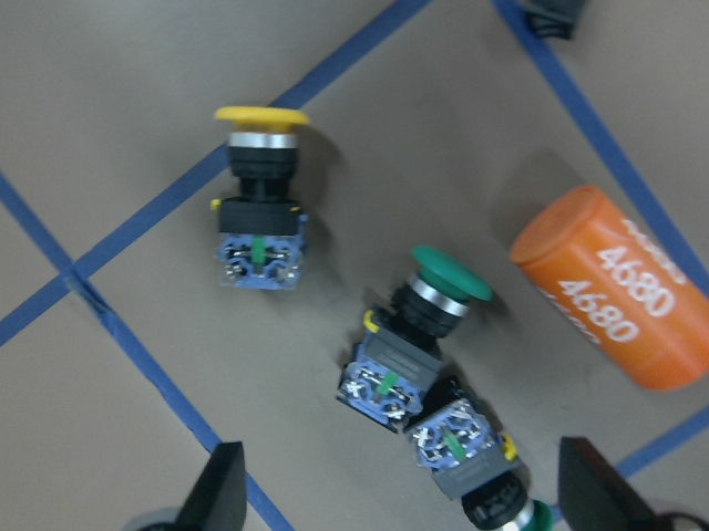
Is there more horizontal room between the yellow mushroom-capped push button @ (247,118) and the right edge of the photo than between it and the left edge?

Yes.

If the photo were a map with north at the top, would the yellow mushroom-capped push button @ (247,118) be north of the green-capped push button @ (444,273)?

Yes.

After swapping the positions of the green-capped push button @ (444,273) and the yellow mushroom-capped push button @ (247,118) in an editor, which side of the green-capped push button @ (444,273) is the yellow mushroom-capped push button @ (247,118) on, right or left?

Right.

